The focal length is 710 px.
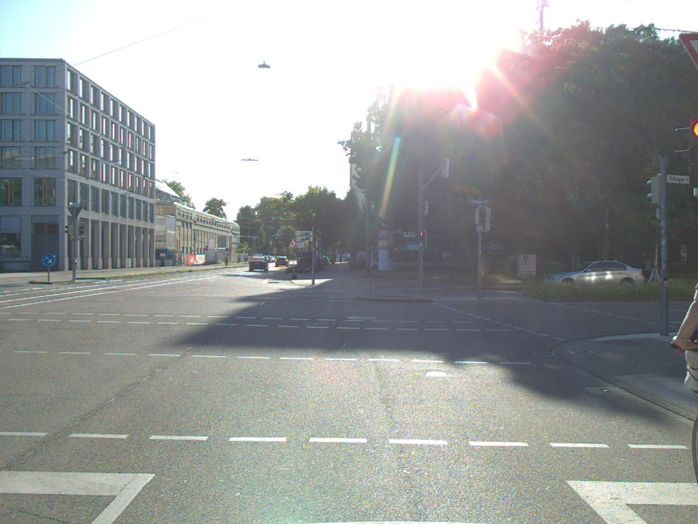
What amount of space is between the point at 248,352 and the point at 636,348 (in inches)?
263

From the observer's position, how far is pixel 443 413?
7.39m

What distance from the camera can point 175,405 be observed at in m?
7.66

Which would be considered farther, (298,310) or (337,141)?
(337,141)

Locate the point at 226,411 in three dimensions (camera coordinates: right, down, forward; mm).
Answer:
(-1268, 1475, 7387)

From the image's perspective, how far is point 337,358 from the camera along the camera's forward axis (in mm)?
11285

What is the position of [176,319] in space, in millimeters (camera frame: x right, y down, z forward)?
(-4200, 1325, 17436)

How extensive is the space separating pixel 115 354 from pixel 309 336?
4.37 m

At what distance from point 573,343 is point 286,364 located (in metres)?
6.15

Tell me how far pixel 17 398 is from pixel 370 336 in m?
7.81

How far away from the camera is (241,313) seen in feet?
63.7

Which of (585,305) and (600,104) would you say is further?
(600,104)

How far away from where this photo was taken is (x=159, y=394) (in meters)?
8.19

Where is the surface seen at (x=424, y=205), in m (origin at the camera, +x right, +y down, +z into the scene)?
(4.46, -3.15, 41.75)

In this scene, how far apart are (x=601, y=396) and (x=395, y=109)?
4402 centimetres

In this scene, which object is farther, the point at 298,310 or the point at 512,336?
the point at 298,310

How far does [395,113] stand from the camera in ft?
169

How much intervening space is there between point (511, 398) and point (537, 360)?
3447 mm

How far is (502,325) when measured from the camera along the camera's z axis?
17.1m

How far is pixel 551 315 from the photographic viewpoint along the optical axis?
1952cm

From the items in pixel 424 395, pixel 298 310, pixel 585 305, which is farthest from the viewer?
pixel 585 305

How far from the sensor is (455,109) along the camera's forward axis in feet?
144

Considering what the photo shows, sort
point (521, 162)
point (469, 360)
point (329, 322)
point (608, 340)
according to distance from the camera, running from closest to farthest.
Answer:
point (469, 360)
point (608, 340)
point (329, 322)
point (521, 162)
